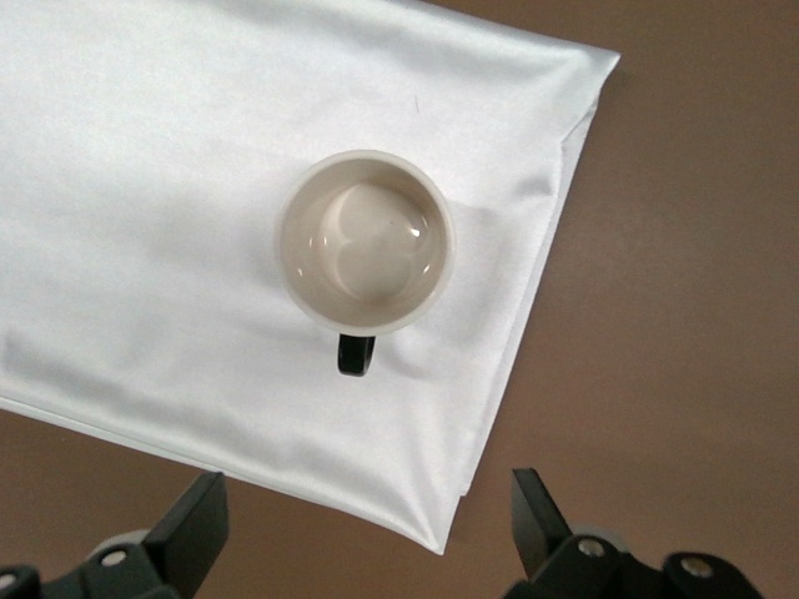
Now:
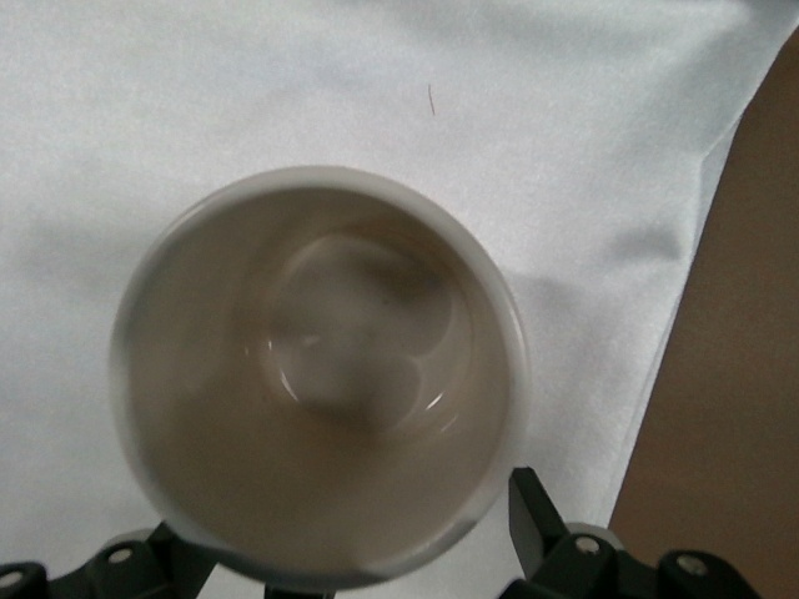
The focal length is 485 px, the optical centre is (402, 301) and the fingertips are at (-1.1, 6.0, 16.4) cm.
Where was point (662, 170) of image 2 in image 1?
[542, 145]
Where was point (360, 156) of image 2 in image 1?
[375, 137]
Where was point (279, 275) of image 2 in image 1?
[330, 207]
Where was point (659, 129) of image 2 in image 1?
[542, 122]
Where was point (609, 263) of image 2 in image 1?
[515, 198]
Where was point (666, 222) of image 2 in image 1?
[544, 174]
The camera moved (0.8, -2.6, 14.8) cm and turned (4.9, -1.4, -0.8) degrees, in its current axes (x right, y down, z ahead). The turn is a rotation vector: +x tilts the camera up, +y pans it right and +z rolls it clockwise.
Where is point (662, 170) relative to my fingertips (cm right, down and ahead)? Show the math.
In image 1: (542, 145)
Lens distortion: small
Without the rotation = (542, 145) rotated by (-4.9, 1.4, 0.8) degrees = (553, 191)
Parallax in x = 553 - 662 = -109 px
Pixels from centre = 553 - 402 = 151 px
Depth = (focal length × move right - pixels from centre × move ahead) / parallax = (485 × 0.8 - 151 × 14.8) / (-109) = (388 - 2234.8) / (-109) = -1846.8 / (-109) = 16.9 cm
Right of the camera = (x - centre x) × depth / focal length = (662 - 402) × 16.9 / 485 = 9.1 cm
Down from the camera = (y - centre y) × depth / focal length = (170 - 301) × 16.9 / 485 = -4.6 cm
From the fingertips = (right, down, depth) - fingertips = (9.1, -4.6, 16.9) - (-1.1, 6.0, 16.4) = (10.2, -10.6, 0.5) cm
Between the fingers? no
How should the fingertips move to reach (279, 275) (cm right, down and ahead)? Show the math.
In image 1: (330, 207)
Lens distortion: small
Without the rotation = (330, 207) rotated by (-4.9, 1.4, 0.8) degrees = (344, 249)
Parallax in x = 344 - 279 = 65 px
Pixels from centre = 344 - 402 = -58 px
Depth = (focal length × move right - pixels from centre × move ahead) / parallax = (485 × 0.8 - (-58) × 14.8) / 65 = (388 - (-858.4)) / 65 = 1246.4 / 65 = 19.2 cm
Right of the camera = (x - centre x) × depth / focal length = (279 - 402) × 19.2 / 485 = -4.9 cm
Down from the camera = (y - centre y) × depth / focal length = (275 - 301) × 19.2 / 485 = -1.0 cm
From the fingertips = (right, down, depth) - fingertips = (-4.9, -1.0, 19.2) - (-1.1, 6.0, 16.4) = (-3.8, -7.0, 2.8) cm
Between the fingers? no
